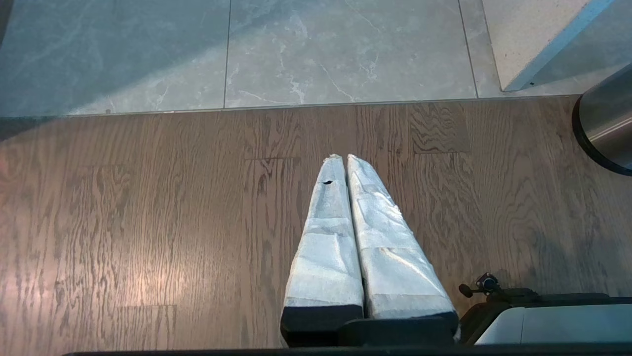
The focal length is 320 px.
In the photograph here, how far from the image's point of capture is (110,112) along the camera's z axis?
0.79 m

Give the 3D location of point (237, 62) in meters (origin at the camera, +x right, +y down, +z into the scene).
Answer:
(-0.198, -0.315, 0.829)

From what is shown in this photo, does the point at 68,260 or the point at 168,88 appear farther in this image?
the point at 168,88

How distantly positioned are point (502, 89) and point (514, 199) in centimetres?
27.7

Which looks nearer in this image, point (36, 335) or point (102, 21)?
point (36, 335)

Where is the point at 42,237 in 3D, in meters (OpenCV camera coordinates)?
(-0.603, 0.118, 0.712)

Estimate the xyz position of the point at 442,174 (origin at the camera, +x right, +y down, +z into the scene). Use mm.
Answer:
(293, -21, 732)

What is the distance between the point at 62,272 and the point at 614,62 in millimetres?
1392

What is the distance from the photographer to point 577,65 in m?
0.80

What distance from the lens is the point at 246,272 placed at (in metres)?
0.68

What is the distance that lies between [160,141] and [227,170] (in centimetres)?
18.4

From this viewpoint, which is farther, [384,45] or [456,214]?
[384,45]

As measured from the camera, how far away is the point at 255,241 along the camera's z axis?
2.286ft

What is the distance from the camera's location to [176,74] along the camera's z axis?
82.0cm

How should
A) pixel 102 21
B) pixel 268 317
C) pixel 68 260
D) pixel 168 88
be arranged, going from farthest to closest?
pixel 102 21, pixel 168 88, pixel 68 260, pixel 268 317

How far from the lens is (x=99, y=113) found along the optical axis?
2.597 feet

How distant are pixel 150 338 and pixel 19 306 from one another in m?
0.29

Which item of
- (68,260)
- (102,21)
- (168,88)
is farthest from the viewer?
(102,21)

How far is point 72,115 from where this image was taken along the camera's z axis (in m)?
0.79

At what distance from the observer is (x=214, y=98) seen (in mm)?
798

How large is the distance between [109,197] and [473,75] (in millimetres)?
921

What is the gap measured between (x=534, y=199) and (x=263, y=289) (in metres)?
0.63

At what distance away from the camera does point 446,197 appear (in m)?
0.72
